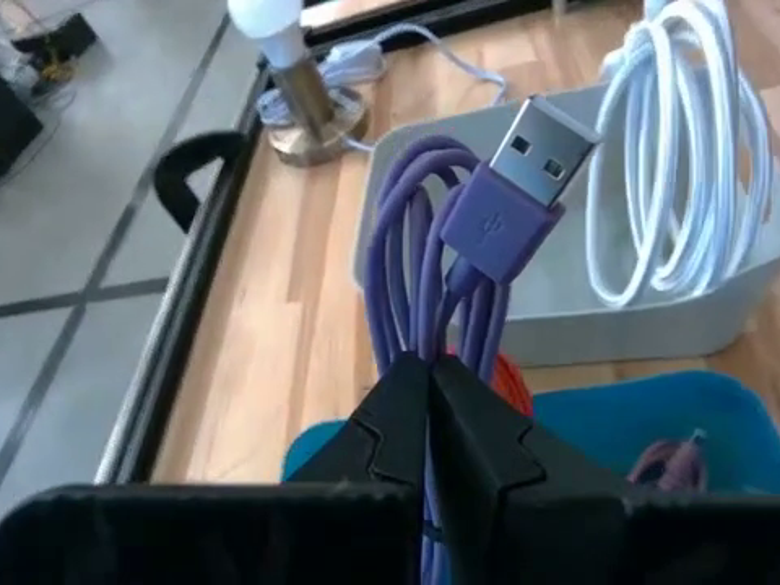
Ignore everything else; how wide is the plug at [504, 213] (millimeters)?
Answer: ~17 millimeters
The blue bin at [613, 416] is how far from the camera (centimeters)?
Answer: ~21.3 centimeters
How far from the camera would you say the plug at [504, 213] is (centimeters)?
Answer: ~9.7 centimeters
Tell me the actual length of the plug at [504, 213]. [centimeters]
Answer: ~3.1 centimeters
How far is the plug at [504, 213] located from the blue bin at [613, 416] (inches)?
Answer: ~5.9 inches
